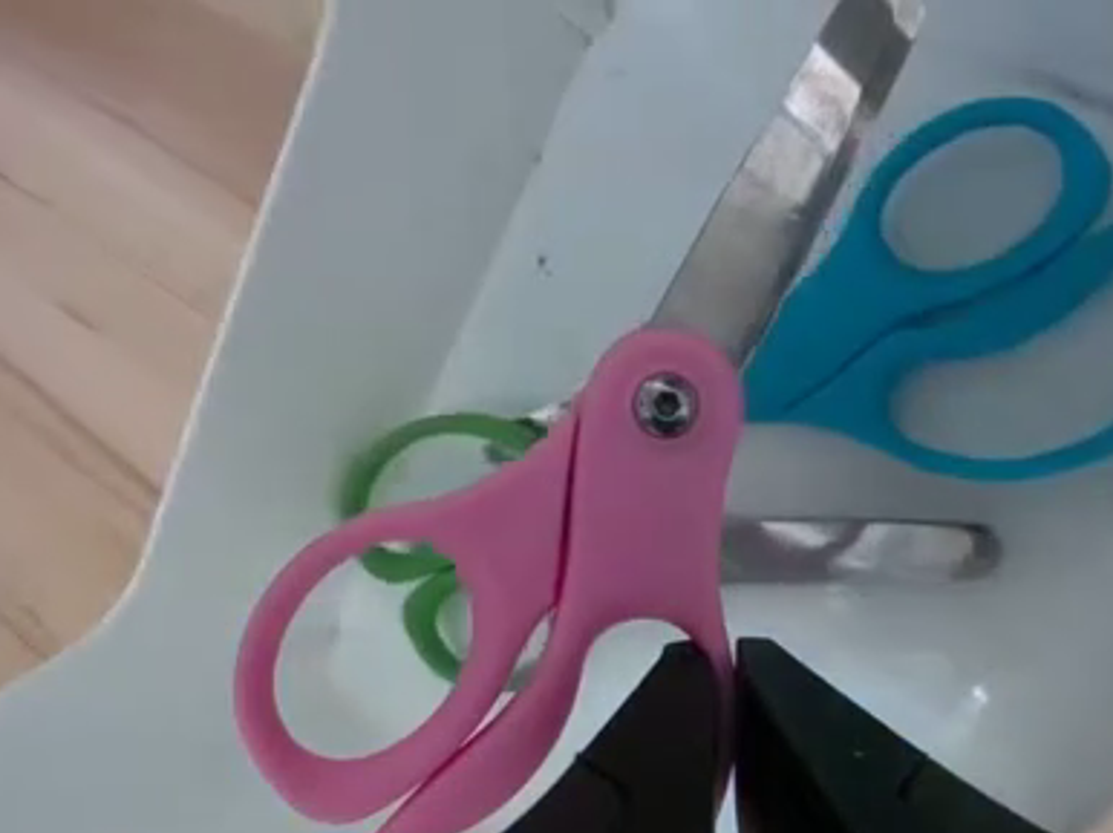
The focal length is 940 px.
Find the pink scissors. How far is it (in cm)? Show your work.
Pixel: (578, 537)
Opposite edges: (268, 777), (725, 480)
Size in the image = sqrt((725 - 268)**2 + (777 - 480)**2) = 545 px
Actual size ~ 6.2 cm
Distance = focal length * actual size / size in the image = 940 * 6.2 / 545 = 10.7 cm
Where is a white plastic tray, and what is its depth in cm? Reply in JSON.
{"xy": [520, 139], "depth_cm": 17.4}
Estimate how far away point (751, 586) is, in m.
0.169
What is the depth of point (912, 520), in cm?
15.4
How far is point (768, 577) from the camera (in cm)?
16.5
